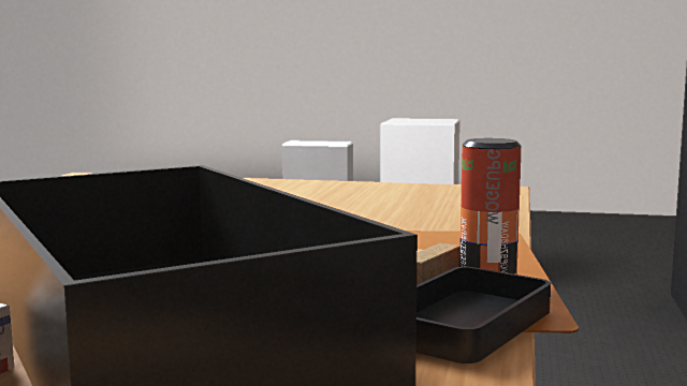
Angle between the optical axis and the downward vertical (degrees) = 80
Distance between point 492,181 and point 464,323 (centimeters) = 14
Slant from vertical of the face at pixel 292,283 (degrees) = 0
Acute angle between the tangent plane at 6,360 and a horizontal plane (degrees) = 90
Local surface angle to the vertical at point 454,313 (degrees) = 90
